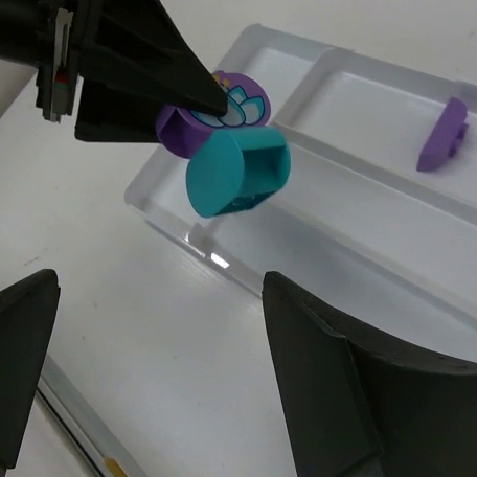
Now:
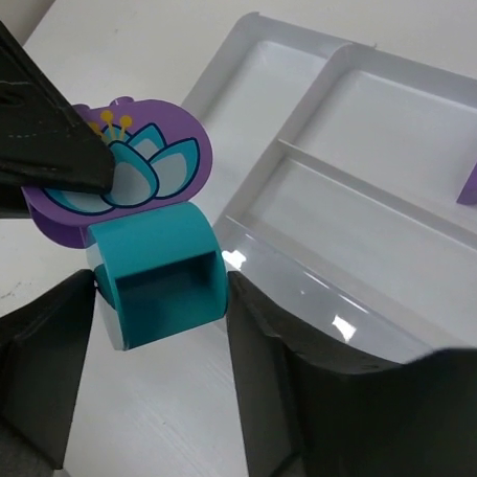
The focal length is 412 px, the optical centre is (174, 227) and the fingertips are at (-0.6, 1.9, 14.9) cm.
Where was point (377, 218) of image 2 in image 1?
[355, 184]
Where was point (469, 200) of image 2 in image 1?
[424, 168]
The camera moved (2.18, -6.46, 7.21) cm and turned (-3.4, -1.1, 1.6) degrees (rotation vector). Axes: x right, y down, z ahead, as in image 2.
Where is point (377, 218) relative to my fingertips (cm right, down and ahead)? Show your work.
Match in image 1: (355, 184)
Lens distortion: small
Corrected for the turn = (355, 184) rotated by (3.4, 1.1, -1.6) degrees = (364, 153)
Disparity in y = 153 − 218 = -65 px
Pixels from centre = 153 − 227 = -74 px
Depth = (focal length × move down − pixels from centre × move ahead) / disparity = (412 × (-6.46) − (-74) × 7.21) / (-65) = (-2661.52 − (-533.54)) / (-65) = -2127.98 / (-65) = 32.7 cm
Right of the camera = (x − centre x) × depth / focal length = (377 − 174) × 32.7 / 412 = 16.1 cm
Down from the camera = (y − centre y) × depth / focal length = (218 − 227) × 32.7 / 412 = -0.7 cm
Offset = (right, down, depth) − fingertips = (16.1, -0.7, 32.7) − (-0.6, 1.9, 14.9) = (16.7, -2.6, 17.8) cm
Would closing now pinch that exact spot? no
